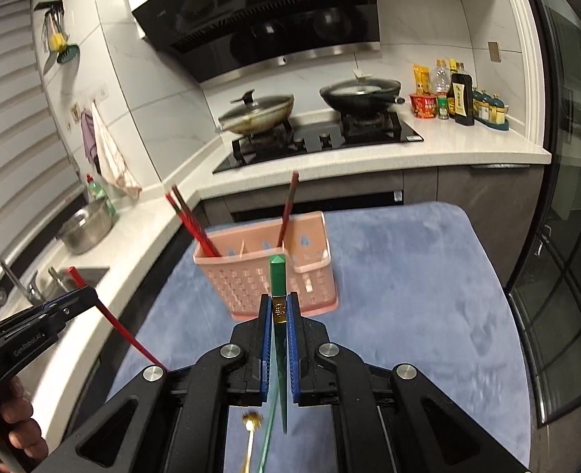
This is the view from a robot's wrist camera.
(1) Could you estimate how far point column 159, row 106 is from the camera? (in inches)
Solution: About 31.2 inches.
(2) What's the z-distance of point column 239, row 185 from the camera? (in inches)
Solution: Looks like 30.6 inches.
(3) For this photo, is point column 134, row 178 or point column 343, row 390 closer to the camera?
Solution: Point column 343, row 390 is closer.
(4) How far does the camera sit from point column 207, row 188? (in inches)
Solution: Around 31.4 inches.
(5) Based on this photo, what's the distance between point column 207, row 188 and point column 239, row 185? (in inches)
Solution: Best guess: 4.6 inches.
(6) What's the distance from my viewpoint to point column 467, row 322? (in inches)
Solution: 11.4 inches from the camera.
